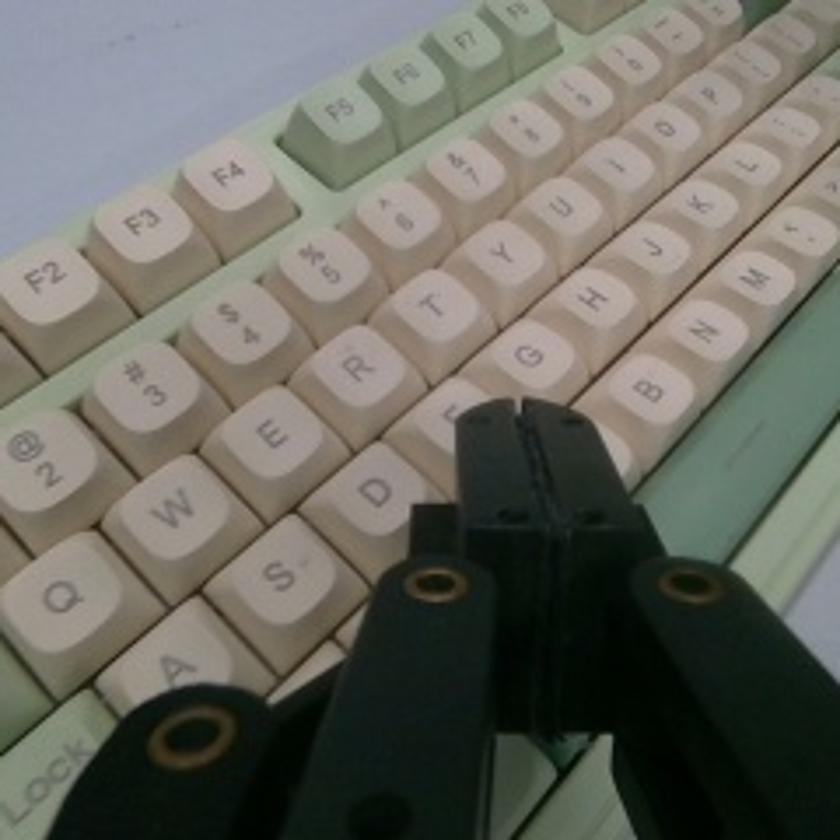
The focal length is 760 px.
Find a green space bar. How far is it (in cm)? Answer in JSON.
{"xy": [740, 456], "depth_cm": 12.8}
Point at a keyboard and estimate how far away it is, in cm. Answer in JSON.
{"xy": [666, 215], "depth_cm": 15.9}
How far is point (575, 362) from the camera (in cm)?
13.4
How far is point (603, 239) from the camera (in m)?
0.157
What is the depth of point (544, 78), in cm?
17.9
